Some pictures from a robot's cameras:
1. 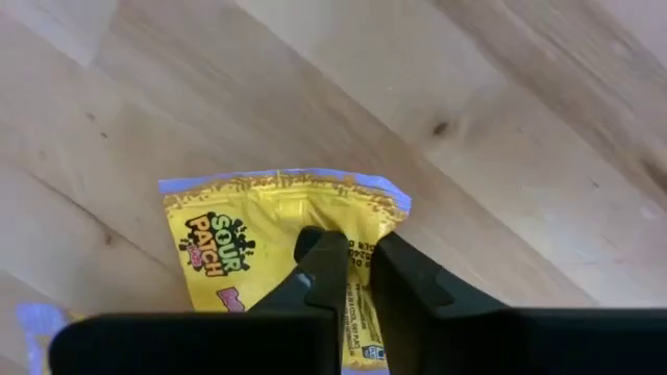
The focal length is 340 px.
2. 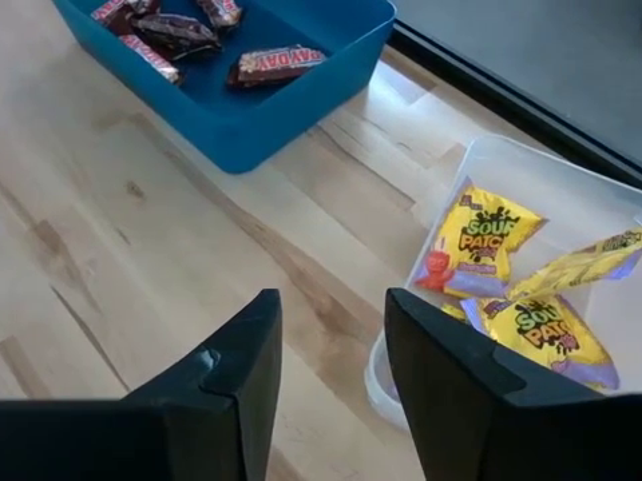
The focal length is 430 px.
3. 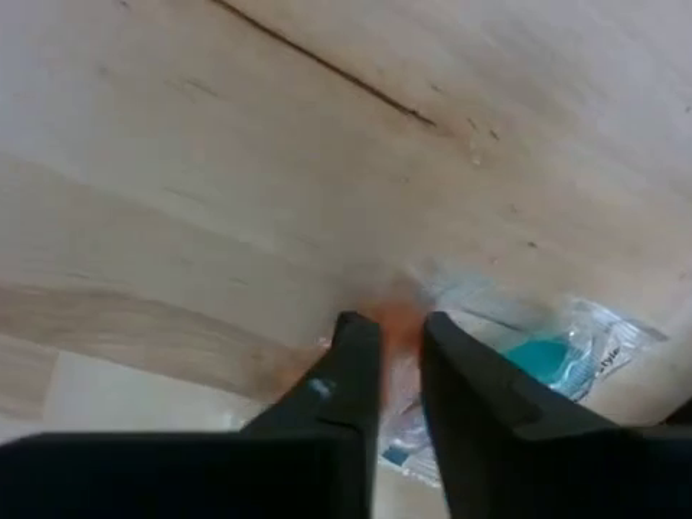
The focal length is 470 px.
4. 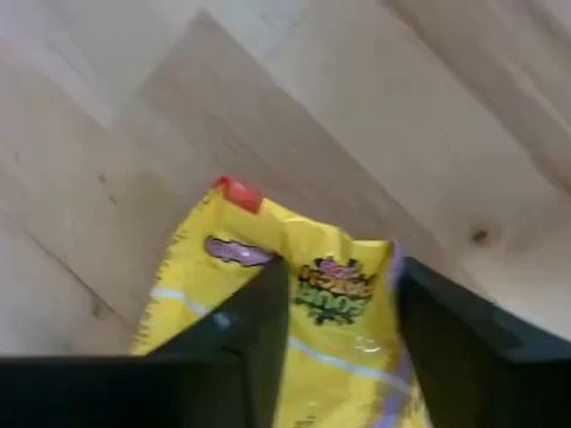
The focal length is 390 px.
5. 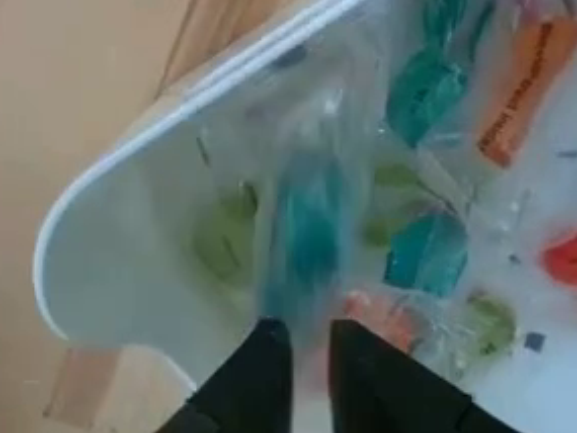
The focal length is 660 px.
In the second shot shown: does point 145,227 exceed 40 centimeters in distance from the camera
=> no
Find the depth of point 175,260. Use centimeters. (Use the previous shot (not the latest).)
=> About 10.5 centimeters from the camera.
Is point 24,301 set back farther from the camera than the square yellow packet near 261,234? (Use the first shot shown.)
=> yes
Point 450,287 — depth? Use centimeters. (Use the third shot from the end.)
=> Roughly 10.9 centimeters.
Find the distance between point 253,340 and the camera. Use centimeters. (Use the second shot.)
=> Approximately 7.7 centimeters.
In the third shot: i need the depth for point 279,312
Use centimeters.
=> It's roughly 11.1 centimeters from the lens.
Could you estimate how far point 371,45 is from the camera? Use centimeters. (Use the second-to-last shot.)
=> Around 9.3 centimeters.
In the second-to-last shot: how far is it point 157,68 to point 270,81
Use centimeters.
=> About 3.0 centimeters.
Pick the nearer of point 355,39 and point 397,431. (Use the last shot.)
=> point 397,431
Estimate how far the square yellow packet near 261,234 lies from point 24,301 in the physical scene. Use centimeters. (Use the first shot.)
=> 10.8 centimeters
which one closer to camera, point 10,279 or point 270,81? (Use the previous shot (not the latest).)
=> I'd say point 270,81.
